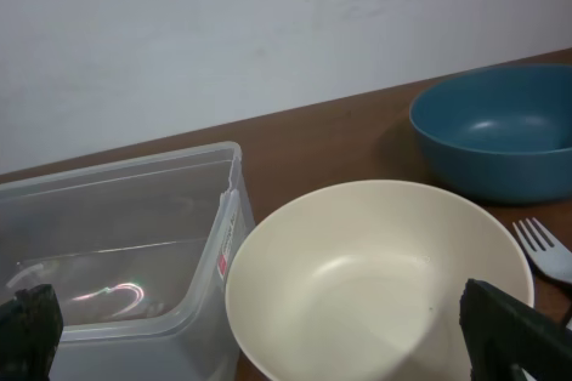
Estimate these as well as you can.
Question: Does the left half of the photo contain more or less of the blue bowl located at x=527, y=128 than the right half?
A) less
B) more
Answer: A)

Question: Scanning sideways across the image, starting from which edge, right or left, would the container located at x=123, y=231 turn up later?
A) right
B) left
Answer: A)

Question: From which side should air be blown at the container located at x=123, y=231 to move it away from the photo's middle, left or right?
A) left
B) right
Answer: B)

